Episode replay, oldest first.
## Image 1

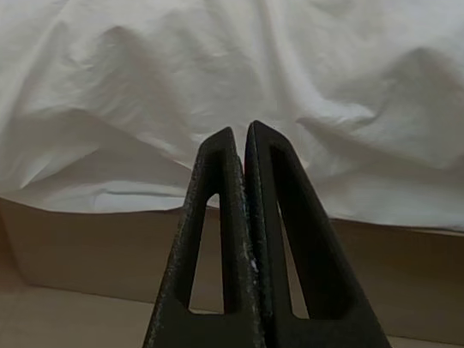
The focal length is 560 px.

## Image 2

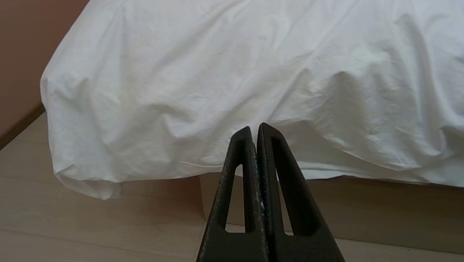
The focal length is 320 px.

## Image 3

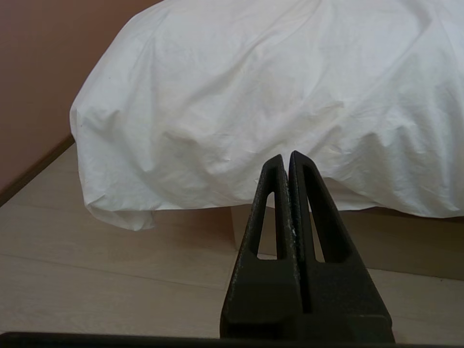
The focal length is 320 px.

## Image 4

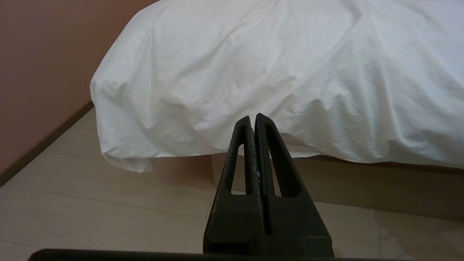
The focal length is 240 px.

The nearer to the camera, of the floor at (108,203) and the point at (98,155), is the floor at (108,203).
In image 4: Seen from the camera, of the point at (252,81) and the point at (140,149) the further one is the point at (140,149).
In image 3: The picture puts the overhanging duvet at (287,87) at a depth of 50 centimeters.
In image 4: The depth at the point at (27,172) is 104 centimeters.
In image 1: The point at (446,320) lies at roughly 84 centimeters from the camera.
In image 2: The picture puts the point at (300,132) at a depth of 52 centimeters.
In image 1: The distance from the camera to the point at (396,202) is 60 centimeters.
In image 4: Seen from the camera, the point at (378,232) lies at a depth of 79 centimeters.
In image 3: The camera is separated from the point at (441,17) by 48 centimeters.
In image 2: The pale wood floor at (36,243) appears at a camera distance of 88 centimeters.
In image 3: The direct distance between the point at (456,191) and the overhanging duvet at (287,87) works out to 32 centimeters.
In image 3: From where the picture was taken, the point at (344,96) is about 46 centimeters away.
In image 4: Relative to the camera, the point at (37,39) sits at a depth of 107 centimeters.
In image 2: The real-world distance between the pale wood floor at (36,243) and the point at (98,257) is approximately 20 centimeters.
